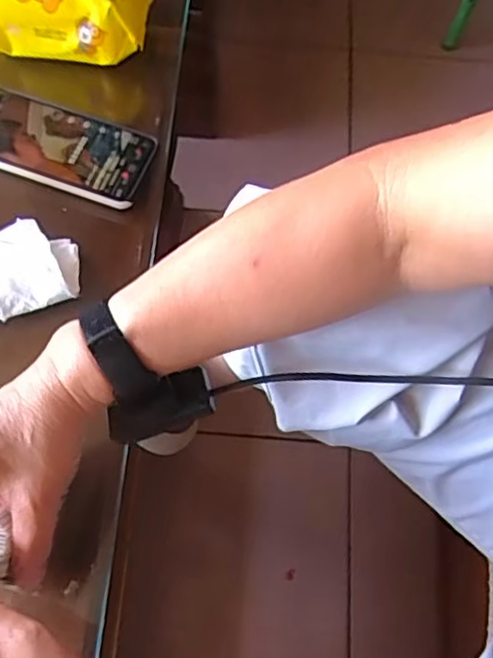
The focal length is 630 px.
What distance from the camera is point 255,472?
1.117 meters

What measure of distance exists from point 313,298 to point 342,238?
36 millimetres

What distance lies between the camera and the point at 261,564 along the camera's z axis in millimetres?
1098

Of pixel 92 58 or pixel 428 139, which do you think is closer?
pixel 428 139

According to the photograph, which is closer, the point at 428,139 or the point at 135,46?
the point at 428,139

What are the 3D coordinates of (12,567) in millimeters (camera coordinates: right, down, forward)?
(-137, 140, 345)

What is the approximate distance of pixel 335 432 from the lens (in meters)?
0.442

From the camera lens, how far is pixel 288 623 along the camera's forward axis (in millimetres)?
1070

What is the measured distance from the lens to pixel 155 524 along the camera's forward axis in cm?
105.5

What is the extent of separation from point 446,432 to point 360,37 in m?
1.296

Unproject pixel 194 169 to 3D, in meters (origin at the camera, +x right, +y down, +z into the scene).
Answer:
(-0.096, -0.269, 1.144)

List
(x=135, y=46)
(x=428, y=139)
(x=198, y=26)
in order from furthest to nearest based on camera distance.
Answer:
(x=198, y=26) → (x=135, y=46) → (x=428, y=139)

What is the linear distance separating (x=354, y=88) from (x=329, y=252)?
0.992 metres

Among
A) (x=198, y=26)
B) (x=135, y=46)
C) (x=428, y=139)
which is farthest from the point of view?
(x=198, y=26)

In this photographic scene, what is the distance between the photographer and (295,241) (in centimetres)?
34.2

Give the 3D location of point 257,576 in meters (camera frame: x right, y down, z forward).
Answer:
(0.018, 0.453, 1.090)

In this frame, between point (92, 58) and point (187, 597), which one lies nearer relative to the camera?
point (92, 58)

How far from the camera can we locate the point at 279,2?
1.329 m

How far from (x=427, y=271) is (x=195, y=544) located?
85.3 centimetres

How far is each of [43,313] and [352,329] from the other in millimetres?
249

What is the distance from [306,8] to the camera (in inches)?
53.42

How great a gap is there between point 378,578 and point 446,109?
934 millimetres

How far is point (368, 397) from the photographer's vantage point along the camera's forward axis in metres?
0.413
